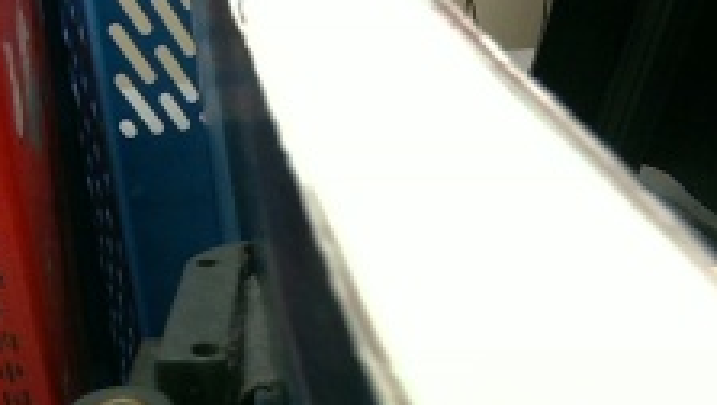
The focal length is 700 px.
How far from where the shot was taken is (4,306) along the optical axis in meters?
0.087

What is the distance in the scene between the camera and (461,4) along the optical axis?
1641mm

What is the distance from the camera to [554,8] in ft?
4.667

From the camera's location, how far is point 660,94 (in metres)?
1.447

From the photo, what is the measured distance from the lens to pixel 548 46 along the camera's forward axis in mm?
1474

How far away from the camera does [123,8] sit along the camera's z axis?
0.808 ft

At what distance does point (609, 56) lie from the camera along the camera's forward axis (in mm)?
1472

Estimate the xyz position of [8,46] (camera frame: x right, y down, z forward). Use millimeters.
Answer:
(-44, -19, 83)

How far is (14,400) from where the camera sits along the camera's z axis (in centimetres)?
9.4

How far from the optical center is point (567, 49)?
1.472 metres
